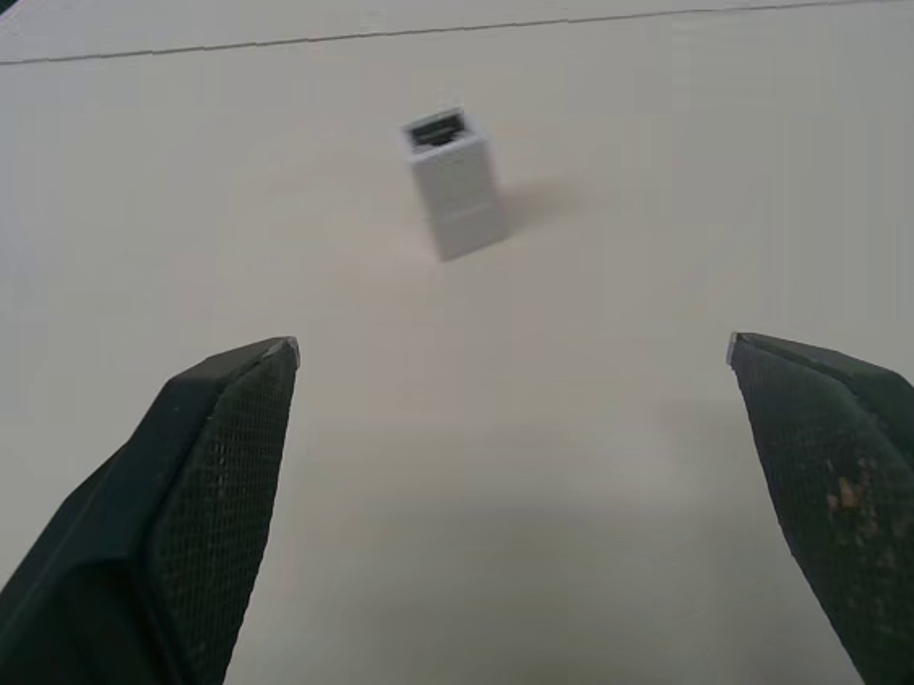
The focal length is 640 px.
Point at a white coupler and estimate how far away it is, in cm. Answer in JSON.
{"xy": [453, 182], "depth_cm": 15.1}
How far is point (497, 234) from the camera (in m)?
0.17
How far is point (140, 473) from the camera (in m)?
0.06
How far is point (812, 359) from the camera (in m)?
0.08
